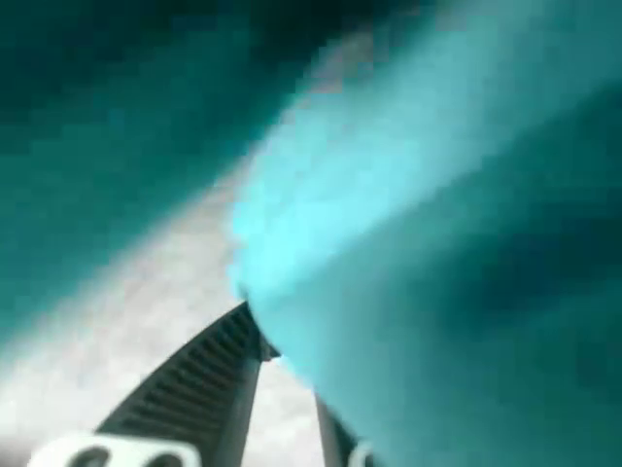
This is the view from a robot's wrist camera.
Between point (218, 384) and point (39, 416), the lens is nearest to point (218, 384).
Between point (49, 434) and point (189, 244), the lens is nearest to point (189, 244).
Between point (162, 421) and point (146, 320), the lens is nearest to point (162, 421).
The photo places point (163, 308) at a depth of 12.9 cm.
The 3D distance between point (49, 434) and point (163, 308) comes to 10.5 cm.
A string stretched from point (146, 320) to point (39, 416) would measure 8.5 cm.
